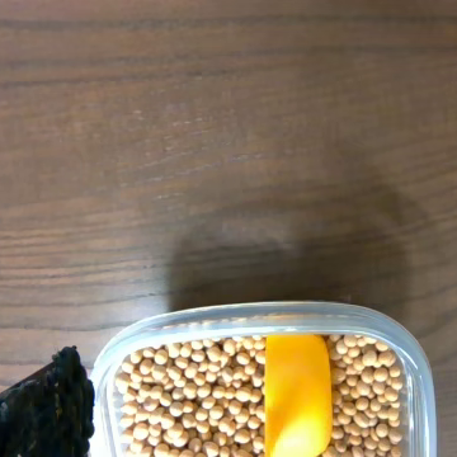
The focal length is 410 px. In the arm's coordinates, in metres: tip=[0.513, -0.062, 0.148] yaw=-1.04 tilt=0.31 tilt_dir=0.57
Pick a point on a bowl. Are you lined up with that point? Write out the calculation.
Bowl: at (317, 317)
Spot straight below the gripper: (283, 254)
Offset right in the picture: about 0.016 m
Offset up in the picture: about -0.015 m
Picture right, in the arm's axes = (cos(yaw), sin(yaw)) = (cos(-1.04), sin(-1.04)) = (0.506, -0.862)
Picture up, in the arm's axes = (-sin(yaw), cos(yaw)) = (0.862, 0.506)
Move = offset right * picture right + offset up * picture up = 0.016 * (0.506, -0.862) + (-0.015) * (0.862, 0.506) = (-0.005, -0.021) m
New position = tip + move = (0.513, -0.062) + (-0.005, -0.021) = (0.508, -0.083) m
Length of the move = sqrt((-0.005)^2 + (-0.021)^2) = 0.022 m
Lined up (within 0.02 m)? 0.022 >= 0.02, so no
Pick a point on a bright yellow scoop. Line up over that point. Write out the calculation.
Bright yellow scoop: at (298, 370)
Spot straight below the gripper: (283, 254)
Offset right in the picture: about 0.008 m
Offset up in the picture: about -0.041 m
Picture right, in the arm's axes = (cos(yaw), sin(yaw)) = (cos(-1.04), sin(-1.04)) = (0.506, -0.862)
Picture up, in the arm's axes = (-sin(yaw), cos(yaw)) = (0.862, 0.506)
Move = offset right * picture right + offset up * picture up = 0.008 * (0.506, -0.862) + (-0.041) * (0.862, 0.506) = (-0.031, -0.028) m
New position = tip + move = (0.513, -0.062) + (-0.031, -0.028) = (0.482, -0.090) m
Length of the move = sqrt((-0.031)^2 + (-0.028)^2) = 0.042 m
Lined up before moving (within 0.02 m)? 0.042 >= 0.02, so no
